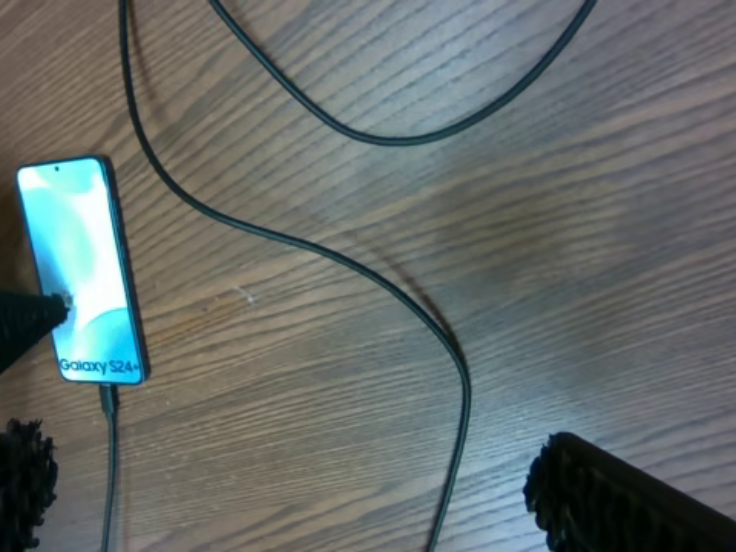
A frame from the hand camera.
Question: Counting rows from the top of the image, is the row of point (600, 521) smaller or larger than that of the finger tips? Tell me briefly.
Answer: The row number is larger for point (600, 521).

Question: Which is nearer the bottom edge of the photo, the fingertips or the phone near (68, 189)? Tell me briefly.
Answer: The fingertips are nearer the bottom of the photo than the phone near (68, 189).

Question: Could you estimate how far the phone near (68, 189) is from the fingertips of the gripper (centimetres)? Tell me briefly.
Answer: Something like 29.3 cm.

